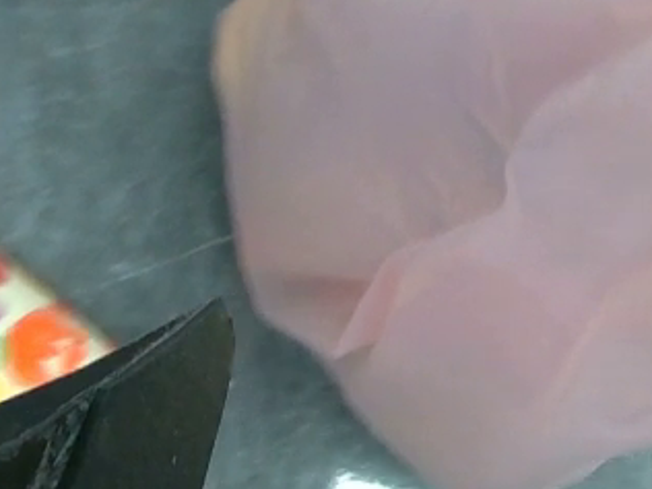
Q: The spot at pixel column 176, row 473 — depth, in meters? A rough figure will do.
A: 0.13 metres
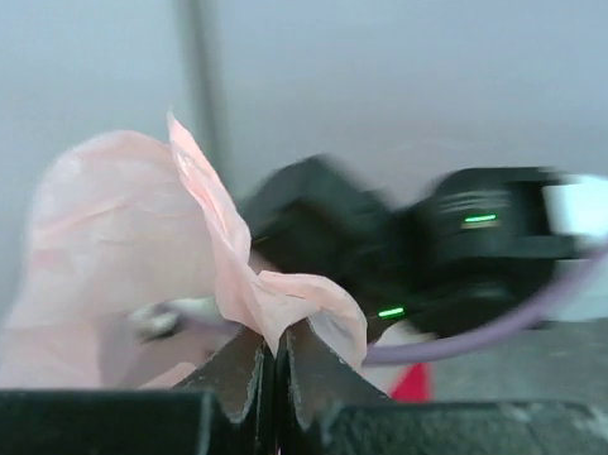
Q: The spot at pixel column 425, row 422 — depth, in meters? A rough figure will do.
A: 0.03 metres
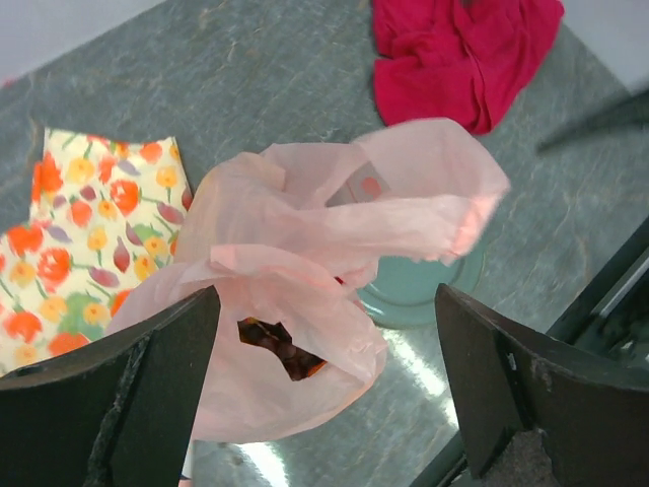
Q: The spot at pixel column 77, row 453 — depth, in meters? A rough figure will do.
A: 0.07 metres
